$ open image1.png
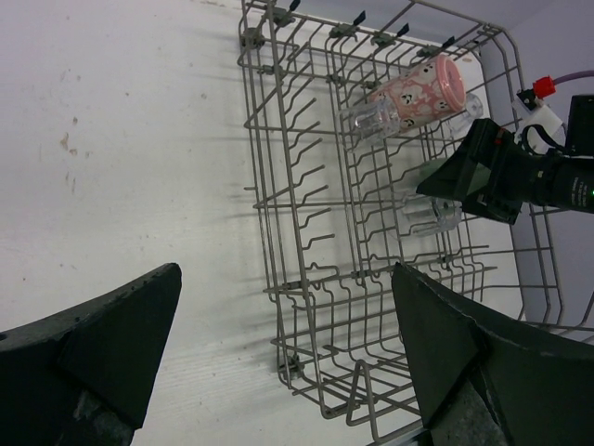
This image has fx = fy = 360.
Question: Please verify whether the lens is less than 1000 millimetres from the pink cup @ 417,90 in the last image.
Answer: Yes.

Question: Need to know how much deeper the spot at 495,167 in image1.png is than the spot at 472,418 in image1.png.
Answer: The distance from the camera to the spot at 495,167 in image1.png exceeds that to the spot at 472,418 in image1.png by 341 millimetres.

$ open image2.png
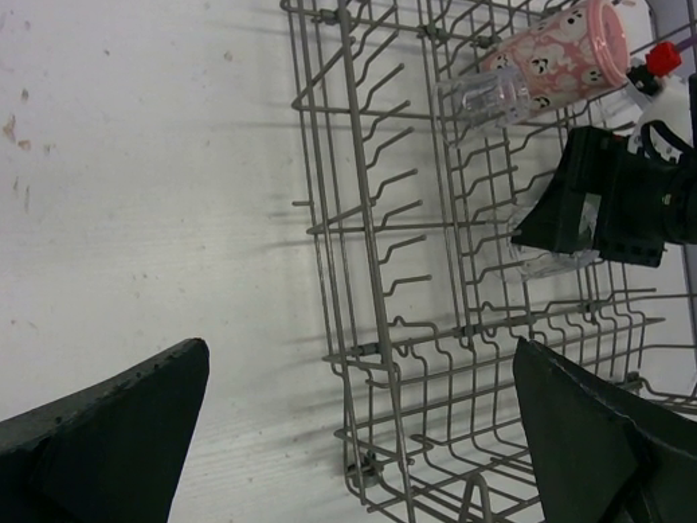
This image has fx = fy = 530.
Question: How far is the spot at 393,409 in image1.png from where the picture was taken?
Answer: Looking through the camera, the spot at 393,409 in image1.png is about 341 millimetres away.

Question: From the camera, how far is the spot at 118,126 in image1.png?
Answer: The distance between the lens and the spot at 118,126 in image1.png is 452 millimetres.

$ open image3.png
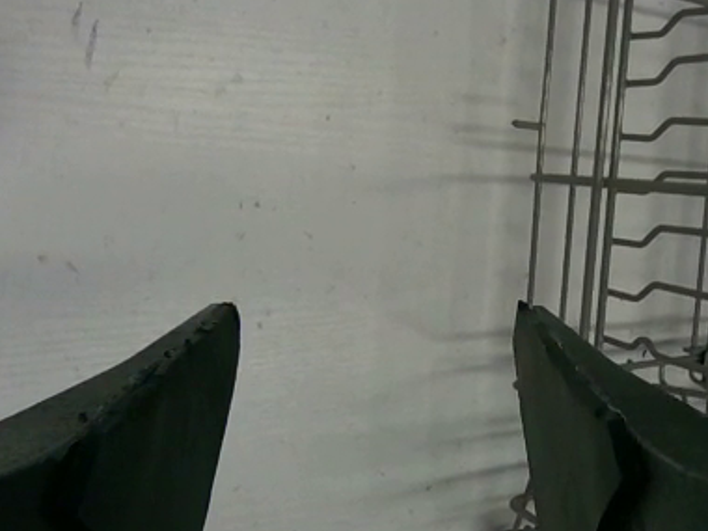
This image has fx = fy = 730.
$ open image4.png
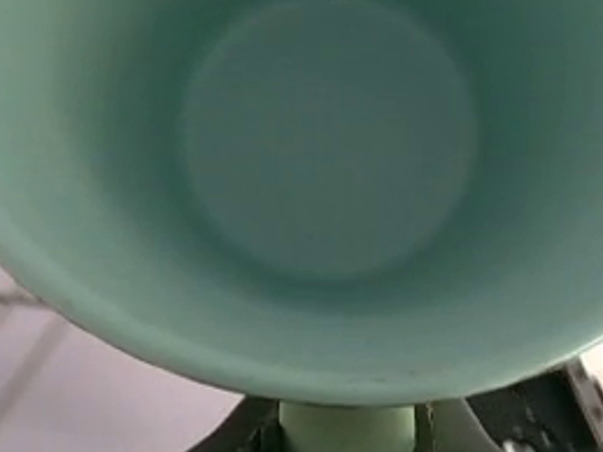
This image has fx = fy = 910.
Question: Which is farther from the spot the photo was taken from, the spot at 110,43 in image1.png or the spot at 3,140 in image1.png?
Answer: Of the two, the spot at 110,43 in image1.png and the spot at 3,140 in image1.png, the farther is the spot at 110,43 in image1.png.

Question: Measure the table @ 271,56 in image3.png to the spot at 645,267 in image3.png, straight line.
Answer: The segment joining the table @ 271,56 in image3.png and the spot at 645,267 in image3.png has a length of 290 millimetres.

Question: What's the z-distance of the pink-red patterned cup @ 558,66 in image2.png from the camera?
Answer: The photo places the pink-red patterned cup @ 558,66 in image2.png at a depth of 484 millimetres.

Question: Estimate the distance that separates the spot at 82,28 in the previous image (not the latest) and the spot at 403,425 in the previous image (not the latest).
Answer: The actual distance between the spot at 82,28 in the previous image (not the latest) and the spot at 403,425 in the previous image (not the latest) is close to 256 millimetres.

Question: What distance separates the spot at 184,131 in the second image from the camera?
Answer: As far as I can tell, the spot at 184,131 in the second image is 466 millimetres from the camera.

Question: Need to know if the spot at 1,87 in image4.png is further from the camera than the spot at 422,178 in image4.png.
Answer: No.

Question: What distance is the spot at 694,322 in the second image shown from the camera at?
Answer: The distance from the camera to the spot at 694,322 in the second image shown is 745 millimetres.

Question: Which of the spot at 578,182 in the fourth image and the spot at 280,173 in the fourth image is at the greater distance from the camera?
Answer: Comparing how far the spot at 578,182 in the fourth image and the spot at 280,173 in the fourth image are from the camera, the farther is the spot at 280,173 in the fourth image.

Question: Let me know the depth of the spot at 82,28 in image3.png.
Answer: In camera coordinates, the spot at 82,28 in image3.png has a depth of 307 millimetres.

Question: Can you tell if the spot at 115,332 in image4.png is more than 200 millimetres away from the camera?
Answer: No.

